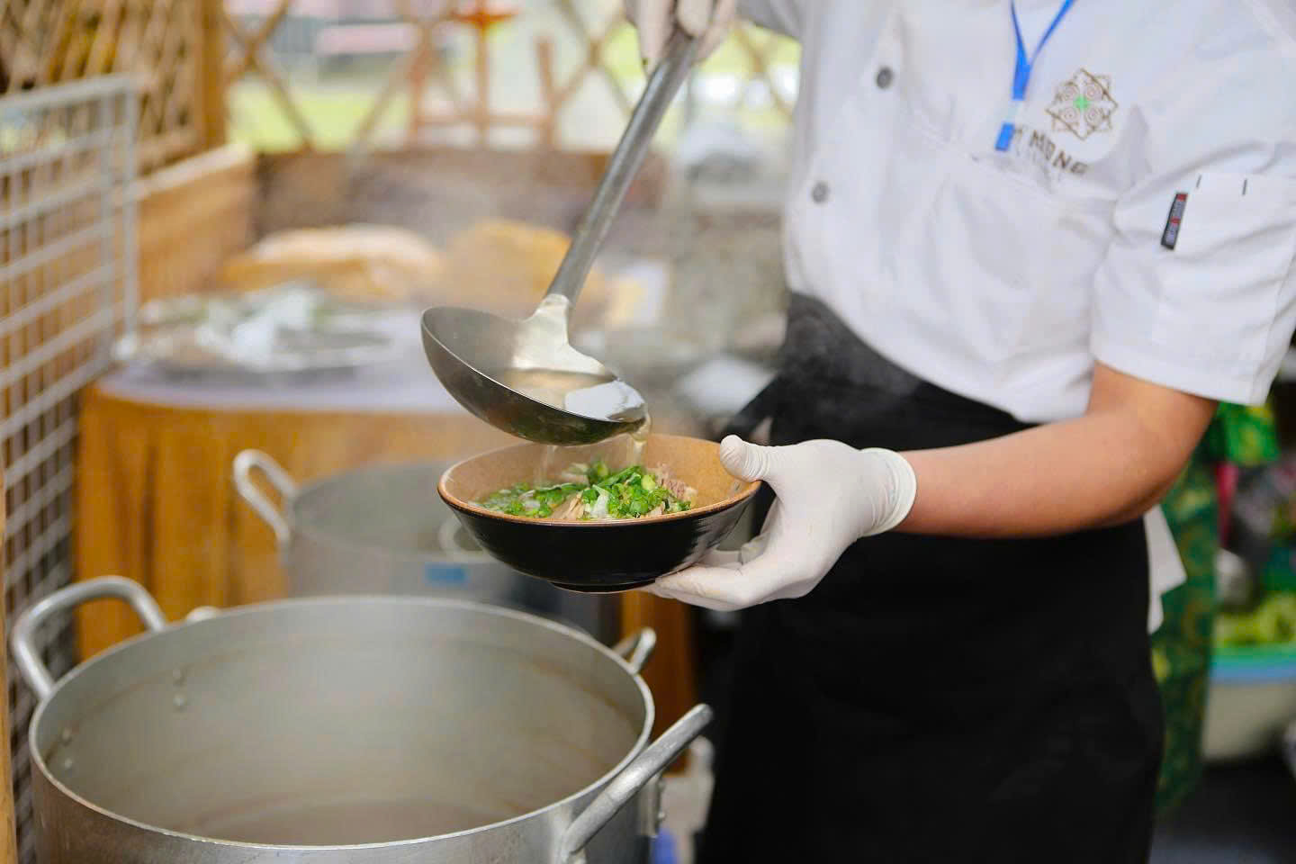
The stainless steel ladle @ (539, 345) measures 5.6 inches across.
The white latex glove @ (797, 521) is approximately 3.8 inches in width.
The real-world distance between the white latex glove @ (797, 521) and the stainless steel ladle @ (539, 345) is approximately 8.1 inches.
